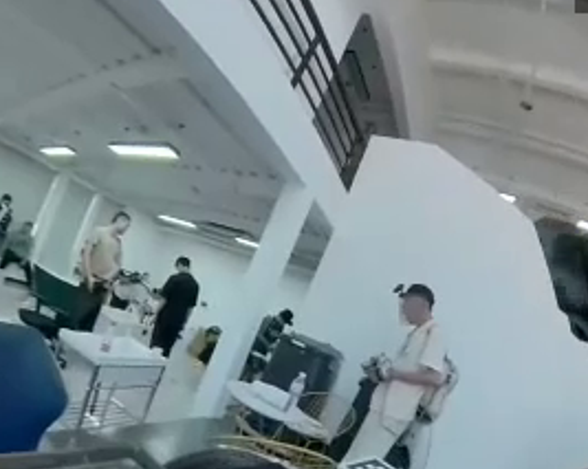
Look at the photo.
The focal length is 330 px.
* **deeper object, the spot at pixel (313, 53) vs the spot at pixel (450, 82):** The spot at pixel (450, 82).
* **viewer distance to the spot at pixel (51, 93):** 3.25 m.
* **sensor-to-spot at pixel (249, 97) distance:** 2.30 m.
* **the spot at pixel (498, 311) depth value:** 3.07 m.
* **farther of the spot at pixel (67, 80) and the spot at pixel (274, 89):** The spot at pixel (67, 80).
* **d(the spot at pixel (51, 93), the spot at pixel (249, 97)):** 2.66 m.
* **Euclidean the spot at pixel (67, 80)–the spot at pixel (450, 82):** 5.67 m.
